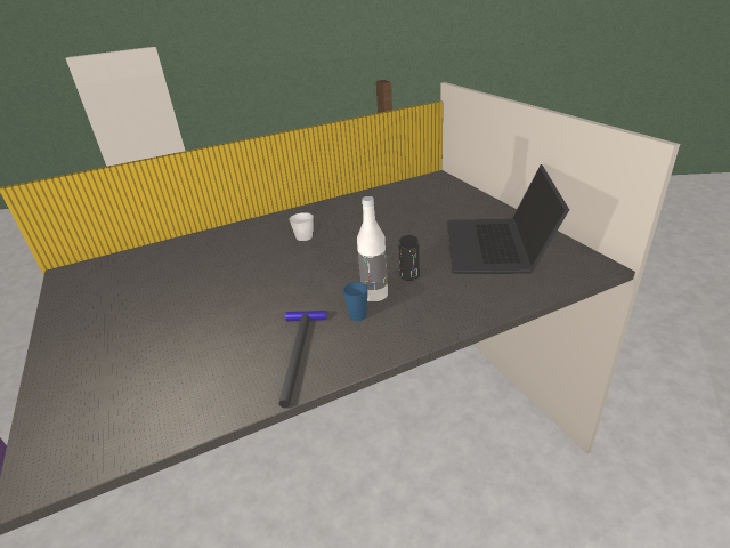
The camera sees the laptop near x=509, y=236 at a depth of 5 ft.
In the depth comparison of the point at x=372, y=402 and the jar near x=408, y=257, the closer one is the jar near x=408, y=257.
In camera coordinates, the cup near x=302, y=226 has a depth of 5 ft.
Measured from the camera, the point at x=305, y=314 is 4 ft away.
